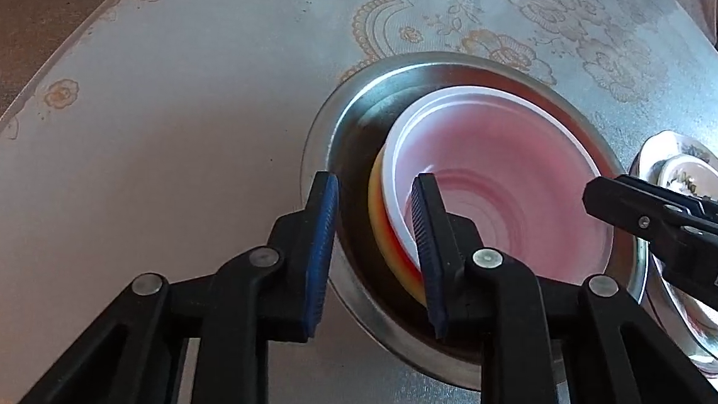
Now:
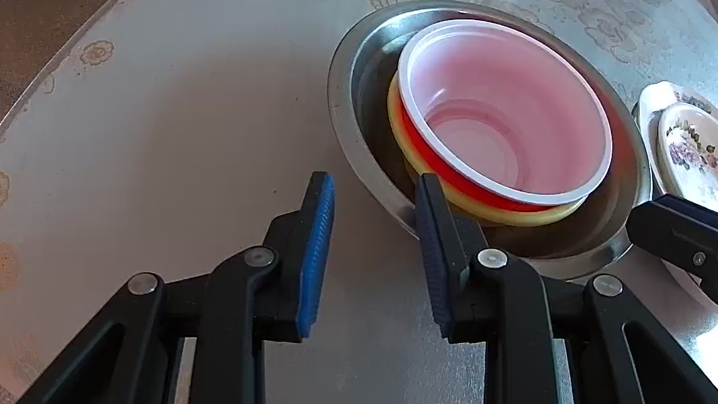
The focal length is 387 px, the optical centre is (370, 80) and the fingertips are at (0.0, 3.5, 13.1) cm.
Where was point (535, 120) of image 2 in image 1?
[530, 190]
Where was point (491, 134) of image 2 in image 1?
[483, 205]
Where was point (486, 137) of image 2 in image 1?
[477, 209]
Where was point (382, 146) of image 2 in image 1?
[358, 240]
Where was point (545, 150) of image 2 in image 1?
[539, 222]
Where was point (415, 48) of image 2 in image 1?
[404, 122]
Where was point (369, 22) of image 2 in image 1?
[358, 79]
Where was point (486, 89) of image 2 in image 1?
[479, 157]
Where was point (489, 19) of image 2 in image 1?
[487, 74]
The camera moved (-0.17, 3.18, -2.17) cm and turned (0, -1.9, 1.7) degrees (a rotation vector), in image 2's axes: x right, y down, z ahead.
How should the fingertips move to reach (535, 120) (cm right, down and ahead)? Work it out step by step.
Same point in image 1: (530, 190)
Lens distortion: too large to triangulate
Depth by eye ~ 21.0 cm
Right of the camera ~ 9.6 cm
Down from the camera ~ 2.3 cm
From the fingertips = (right, down, depth) - fingertips = (9.6, 2.3, 21.0) - (0.0, 3.5, 13.1) = (9.6, -1.2, 7.9) cm
Between the fingers? no
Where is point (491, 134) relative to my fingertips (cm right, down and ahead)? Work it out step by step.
Same point in image 1: (483, 205)
Lens distortion: small
With the camera's turn undone = (483, 205) rotated by (0, 1.9, -1.7) degrees = (501, 203)
Shift in y = 203 - 134 = 69 px
Pixels from centre = 203 - 80 = 123 px
Depth = (focal length * move down - pixels from centre * move ahead) / shift = (387 * 3.18 - 123 * (-2.17)) / 69 = (1230.66 - (-266.91)) / 69 = 1497.57 / 69 = 21.7 cm
Right of the camera ~ 7.1 cm
Down from the camera ~ 3.1 cm
From the fingertips = (right, down, depth) - fingertips = (7.1, 3.1, 21.7) - (0.0, 3.5, 13.1) = (7.1, -0.4, 8.6) cm
Between the fingers? no
